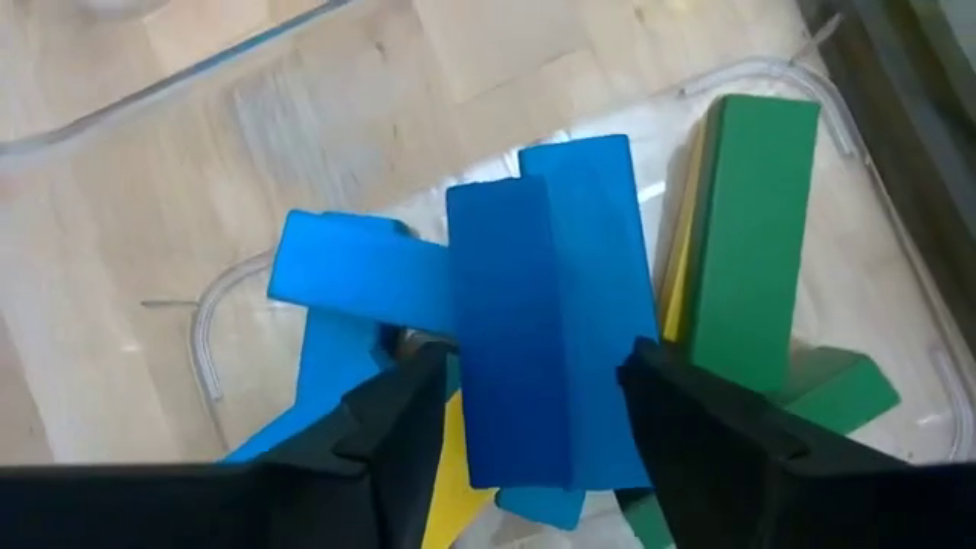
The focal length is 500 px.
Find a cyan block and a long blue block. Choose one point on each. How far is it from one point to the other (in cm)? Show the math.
Cyan block: pixel (551, 505), depth ≈ 14.1 cm
Long blue block: pixel (357, 272), depth ≈ 13.5 cm
Gap in the image plane ≈ 8.6 cm
Depth gap = 14.1 - 13.5 = 0.6 cm
Total distance = √(gap in the image plane² + depth gap²) = √(8.6² + 0.6²) = 8.6 cm
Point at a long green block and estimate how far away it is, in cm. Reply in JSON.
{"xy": [760, 139], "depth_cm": 12.8}
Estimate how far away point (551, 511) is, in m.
0.141
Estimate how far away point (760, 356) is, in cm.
12.7
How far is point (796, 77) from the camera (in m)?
0.158
